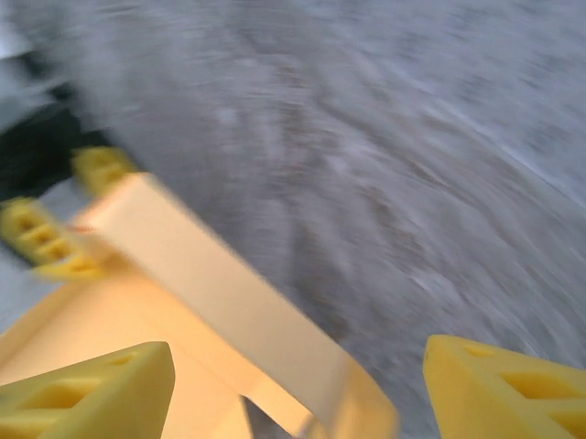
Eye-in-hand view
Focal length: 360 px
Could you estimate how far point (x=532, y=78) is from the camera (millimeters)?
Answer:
443 millimeters
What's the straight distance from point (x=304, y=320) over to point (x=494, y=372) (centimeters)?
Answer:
12.6 centimeters
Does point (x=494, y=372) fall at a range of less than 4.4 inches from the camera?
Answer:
yes
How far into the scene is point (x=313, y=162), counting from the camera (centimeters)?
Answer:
43.1 centimeters
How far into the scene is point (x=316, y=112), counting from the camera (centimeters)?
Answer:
47.6 centimeters
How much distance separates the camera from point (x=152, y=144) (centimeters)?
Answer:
40.8 centimeters
